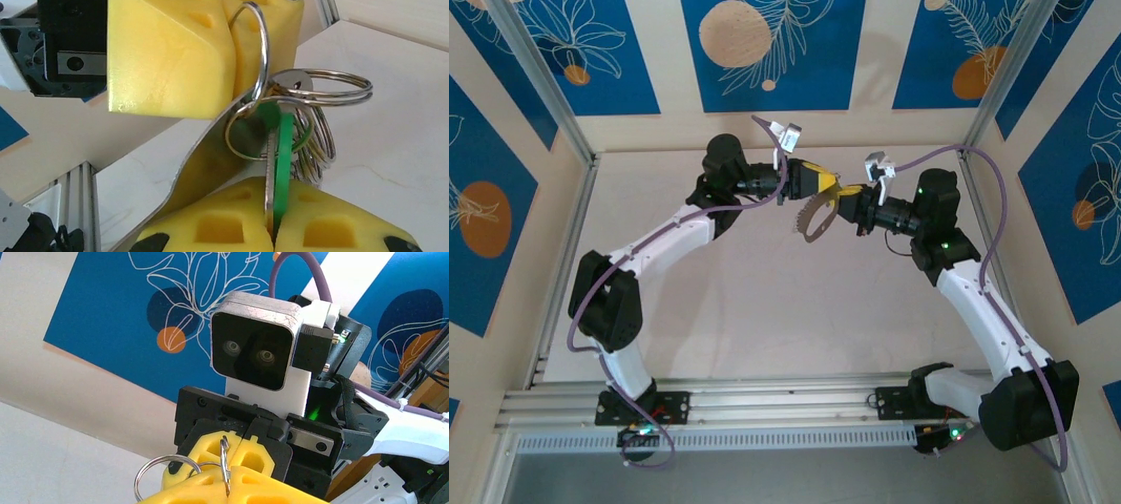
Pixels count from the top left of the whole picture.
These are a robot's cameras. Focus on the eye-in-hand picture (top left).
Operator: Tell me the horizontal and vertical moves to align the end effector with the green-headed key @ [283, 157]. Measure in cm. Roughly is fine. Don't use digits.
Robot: Zero centimetres right and three centimetres up
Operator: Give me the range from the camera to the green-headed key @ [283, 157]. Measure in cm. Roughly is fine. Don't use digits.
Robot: Seven centimetres
